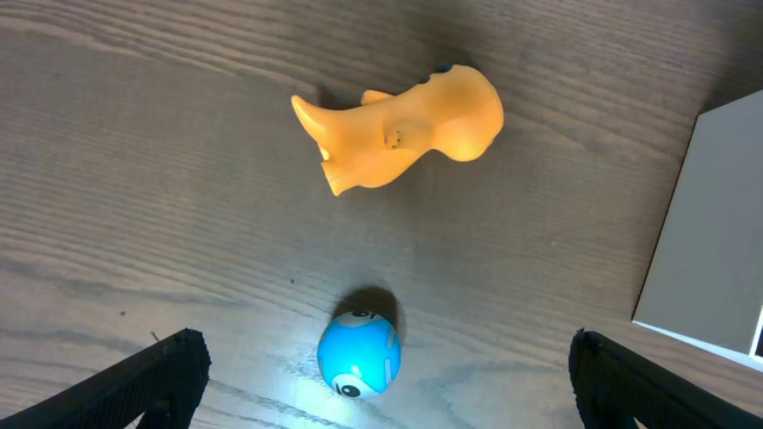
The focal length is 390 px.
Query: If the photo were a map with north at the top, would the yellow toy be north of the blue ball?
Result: yes
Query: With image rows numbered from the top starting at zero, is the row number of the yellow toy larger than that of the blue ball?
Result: no
